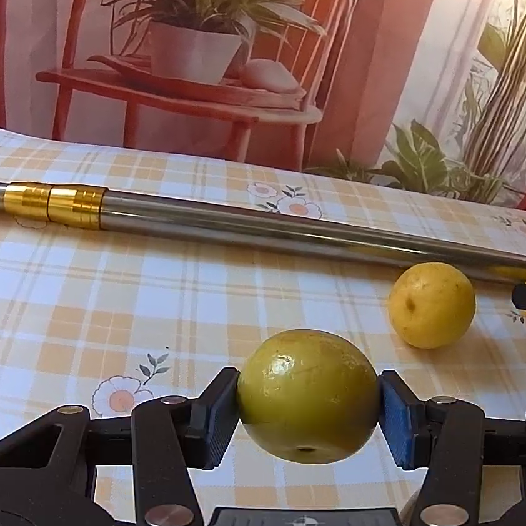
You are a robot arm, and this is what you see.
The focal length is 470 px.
Input: how far and which way, in camera directions (left/right, up/down, forward/back), is the long metal pole at <73, 205> from the yellow lemon at <431, 303>? Roughly is fine.
Output: 23 cm to the left; 6 cm up; 3 cm forward.
Input: Is the yellow lemon over 11 cm wide?
Output: No.
